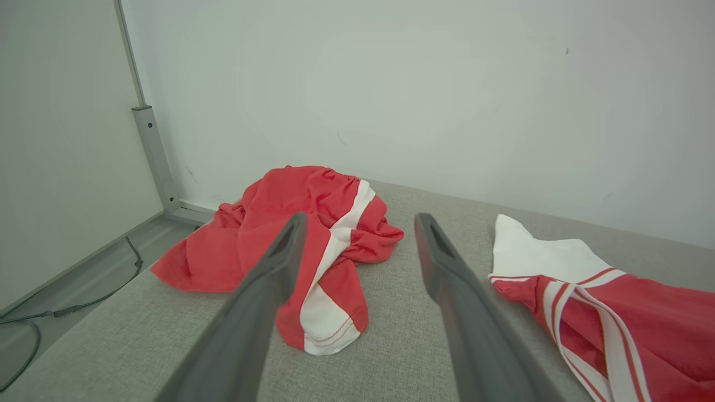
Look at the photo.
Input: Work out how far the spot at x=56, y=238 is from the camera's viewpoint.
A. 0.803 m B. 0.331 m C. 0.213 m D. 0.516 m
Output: D.
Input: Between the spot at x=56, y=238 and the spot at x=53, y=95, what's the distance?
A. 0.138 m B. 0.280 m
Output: B.
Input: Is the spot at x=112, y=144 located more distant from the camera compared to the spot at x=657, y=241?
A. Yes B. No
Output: A.
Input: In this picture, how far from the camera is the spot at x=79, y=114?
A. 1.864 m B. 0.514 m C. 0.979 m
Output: B.
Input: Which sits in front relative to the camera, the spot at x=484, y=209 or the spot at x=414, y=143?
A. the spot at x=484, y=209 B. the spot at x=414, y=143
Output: A.
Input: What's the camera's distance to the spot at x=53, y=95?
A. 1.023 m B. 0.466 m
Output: B.
